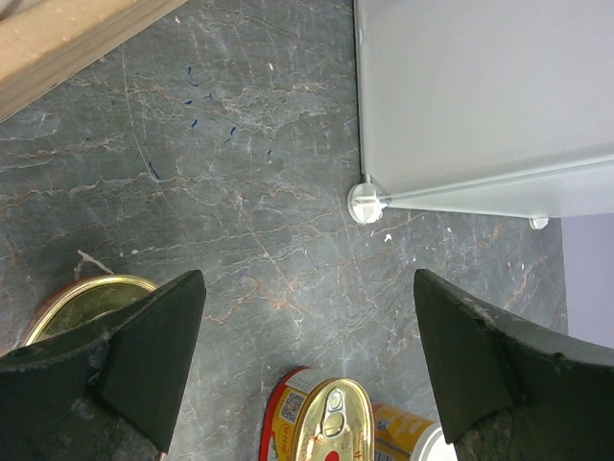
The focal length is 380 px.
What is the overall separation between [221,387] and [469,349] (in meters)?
0.194

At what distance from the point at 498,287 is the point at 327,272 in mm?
310

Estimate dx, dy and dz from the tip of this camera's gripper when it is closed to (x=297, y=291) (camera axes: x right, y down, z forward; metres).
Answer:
(-0.009, 0.028, 0.138)

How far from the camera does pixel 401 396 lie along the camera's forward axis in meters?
0.356

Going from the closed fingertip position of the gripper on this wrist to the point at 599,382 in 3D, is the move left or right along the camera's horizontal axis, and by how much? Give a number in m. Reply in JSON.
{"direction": "right", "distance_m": 0.040}

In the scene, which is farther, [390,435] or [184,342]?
[390,435]

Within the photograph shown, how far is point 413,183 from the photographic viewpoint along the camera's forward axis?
11.65 inches

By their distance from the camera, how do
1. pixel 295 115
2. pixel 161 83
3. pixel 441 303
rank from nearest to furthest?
pixel 441 303 → pixel 161 83 → pixel 295 115

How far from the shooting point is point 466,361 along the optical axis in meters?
0.093

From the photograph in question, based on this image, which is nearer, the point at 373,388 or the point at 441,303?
the point at 441,303

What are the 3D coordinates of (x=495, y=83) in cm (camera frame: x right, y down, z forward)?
(12.1, -9.8, 24.7)

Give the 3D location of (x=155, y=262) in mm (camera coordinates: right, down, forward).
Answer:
(-93, 20, 222)

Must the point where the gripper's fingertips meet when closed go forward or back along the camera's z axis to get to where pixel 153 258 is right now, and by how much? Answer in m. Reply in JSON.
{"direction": "forward", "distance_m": 0.073}

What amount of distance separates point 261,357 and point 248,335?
19 mm

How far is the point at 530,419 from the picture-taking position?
0.218 ft

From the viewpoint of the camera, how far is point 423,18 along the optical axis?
11.50 inches

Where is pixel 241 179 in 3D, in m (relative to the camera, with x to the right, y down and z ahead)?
(-0.050, -0.036, 0.263)

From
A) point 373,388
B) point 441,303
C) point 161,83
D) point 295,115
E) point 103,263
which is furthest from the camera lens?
point 373,388

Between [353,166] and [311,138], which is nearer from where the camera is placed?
[311,138]

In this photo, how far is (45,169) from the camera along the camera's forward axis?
7.50 inches

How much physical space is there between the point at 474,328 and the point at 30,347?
0.100 metres

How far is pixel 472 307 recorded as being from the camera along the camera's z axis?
98 millimetres

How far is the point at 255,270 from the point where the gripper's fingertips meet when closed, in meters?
0.123

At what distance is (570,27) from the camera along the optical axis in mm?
214

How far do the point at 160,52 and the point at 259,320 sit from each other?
0.187 m

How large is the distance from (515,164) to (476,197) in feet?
0.262

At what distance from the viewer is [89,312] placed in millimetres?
164
